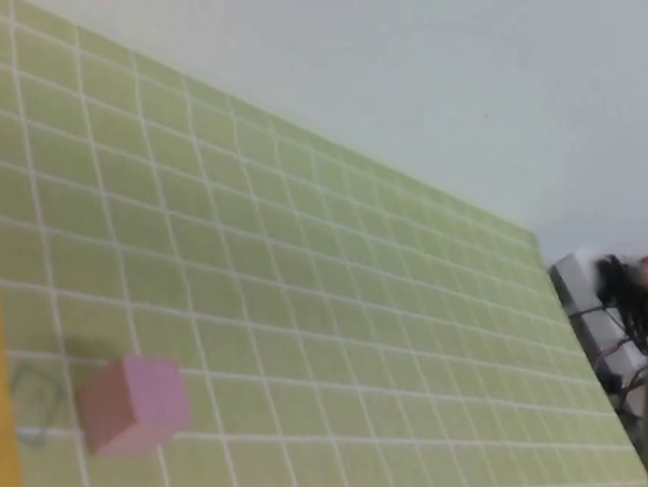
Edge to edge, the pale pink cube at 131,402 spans 56 mm.
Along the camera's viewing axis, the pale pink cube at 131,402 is 447 mm out.
